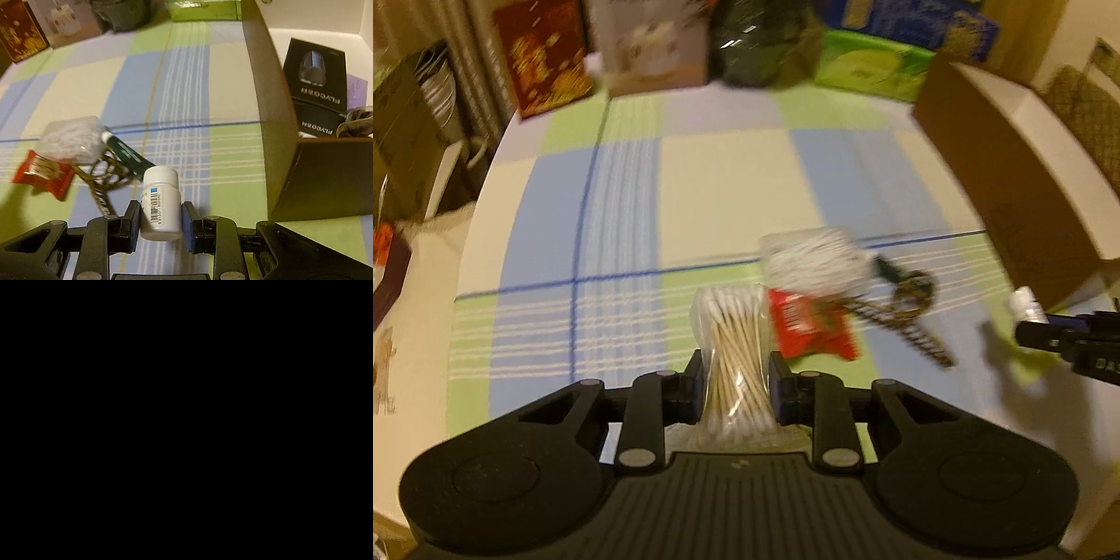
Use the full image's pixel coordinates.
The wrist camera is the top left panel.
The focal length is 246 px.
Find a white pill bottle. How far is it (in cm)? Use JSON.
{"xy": [161, 203], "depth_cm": 13.3}
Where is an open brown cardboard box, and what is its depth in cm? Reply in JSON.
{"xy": [335, 171], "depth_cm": 11.5}
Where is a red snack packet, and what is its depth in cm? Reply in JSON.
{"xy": [43, 172], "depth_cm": 25.6}
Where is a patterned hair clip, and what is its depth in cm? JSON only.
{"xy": [102, 184], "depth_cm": 25.9}
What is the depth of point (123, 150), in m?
0.27
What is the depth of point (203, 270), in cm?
18.4
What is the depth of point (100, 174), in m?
0.27
